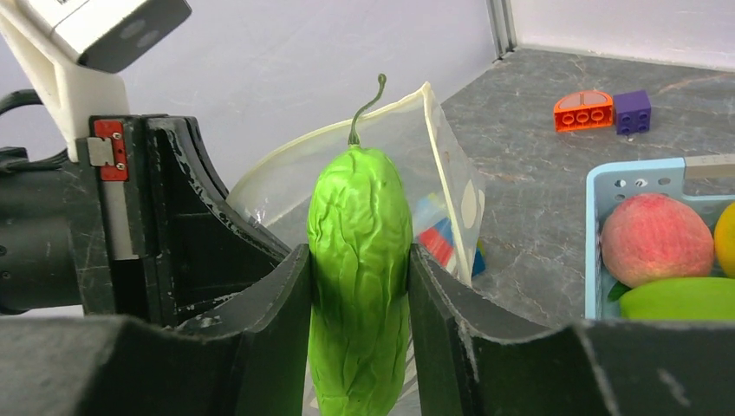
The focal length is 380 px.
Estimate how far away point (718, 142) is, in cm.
37.9
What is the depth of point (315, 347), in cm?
14.4
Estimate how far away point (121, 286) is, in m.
0.14
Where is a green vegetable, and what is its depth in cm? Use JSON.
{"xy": [679, 298], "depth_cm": 24.7}
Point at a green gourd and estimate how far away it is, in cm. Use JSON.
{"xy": [358, 227], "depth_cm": 12.6}
